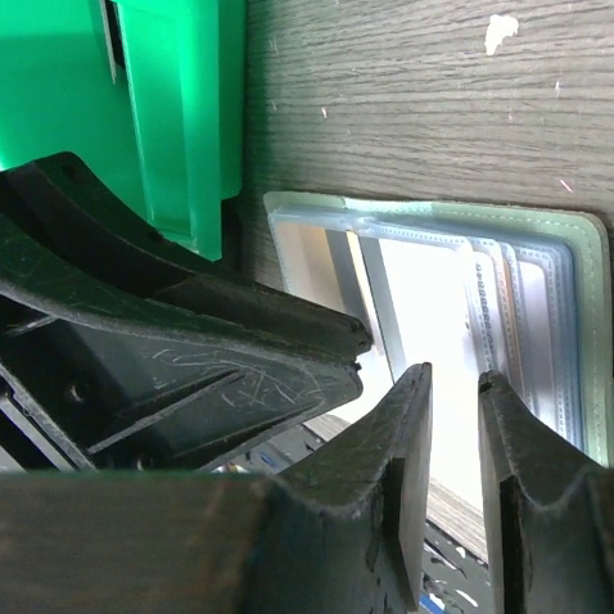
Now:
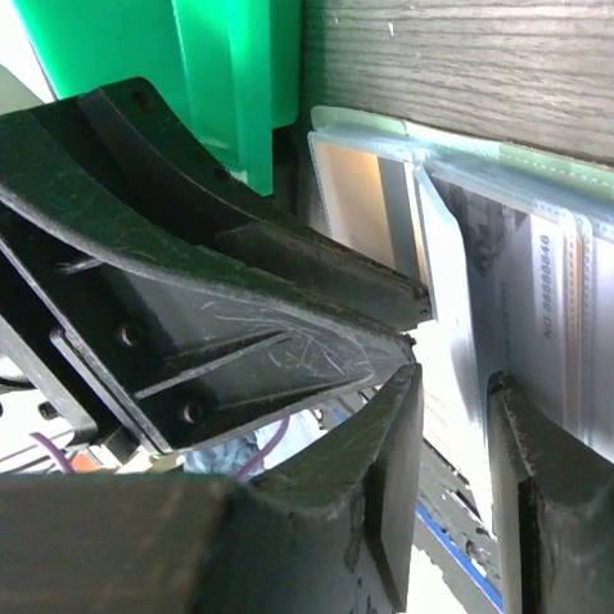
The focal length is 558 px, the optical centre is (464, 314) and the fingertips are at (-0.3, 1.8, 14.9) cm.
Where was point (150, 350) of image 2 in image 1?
[100, 404]
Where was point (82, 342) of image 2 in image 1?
[32, 401]
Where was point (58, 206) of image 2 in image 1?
[9, 268]
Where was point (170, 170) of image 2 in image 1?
[107, 234]
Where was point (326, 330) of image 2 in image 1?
[278, 364]
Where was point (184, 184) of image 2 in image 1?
[122, 246]
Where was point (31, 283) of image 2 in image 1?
out of view
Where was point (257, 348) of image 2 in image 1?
[211, 390]
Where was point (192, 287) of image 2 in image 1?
[146, 335]
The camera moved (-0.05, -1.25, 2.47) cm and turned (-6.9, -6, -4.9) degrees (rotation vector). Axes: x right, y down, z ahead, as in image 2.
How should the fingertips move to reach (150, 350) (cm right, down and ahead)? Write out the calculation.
Same point in image 1: (100, 404)
Lens distortion: small
Corrected for the turn = (100, 404) rotated by (6.9, 6, 4.9) degrees = (178, 306)
Shift in y = 306 - 350 = -44 px
Pixels from centre = 306 - 314 = -8 px
Depth = (focal length * move down - pixels from centre * move ahead) / shift = (558 * (-1.25) - (-8) * 2.47) / (-44) = (-697.5 - (-19.76)) / (-44) = -677.74 / (-44) = 15.4 cm
Right of the camera = (x - centre x) * depth / focal length = (150 - 464) * 15.4 / 558 = -8.7 cm
Down from the camera = (y - centre y) * depth / focal length = (350 - 314) * 15.4 / 558 = 1.0 cm
Offset = (right, down, depth) - fingertips = (-8.7, 1.0, 15.4) - (-0.3, 1.8, 14.9) = (-8.4, -0.8, 0.5) cm
Between the fingers? no
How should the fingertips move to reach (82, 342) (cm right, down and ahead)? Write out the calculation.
Same point in image 1: (32, 401)
Lens distortion: small
Corrected for the turn = (32, 401) rotated by (6.9, 6, 4.9) degrees = (119, 298)
Shift in y = 298 - 342 = -44 px
Pixels from centre = 298 - 314 = -16 px
Depth = (focal length * move down - pixels from centre * move ahead) / shift = (558 * (-1.25) - (-16) * 2.47) / (-44) = (-697.5 - (-39.52)) / (-44) = -657.98 / (-44) = 15.0 cm
Right of the camera = (x - centre x) * depth / focal length = (82 - 464) * 15.0 / 558 = -10.3 cm
Down from the camera = (y - centre y) * depth / focal length = (342 - 314) * 15.0 / 558 = 0.8 cm
Offset = (right, down, depth) - fingertips = (-10.3, 0.8, 15.0) - (-0.3, 1.8, 14.9) = (-10.0, -1.0, 0.1) cm
Between the fingers? no
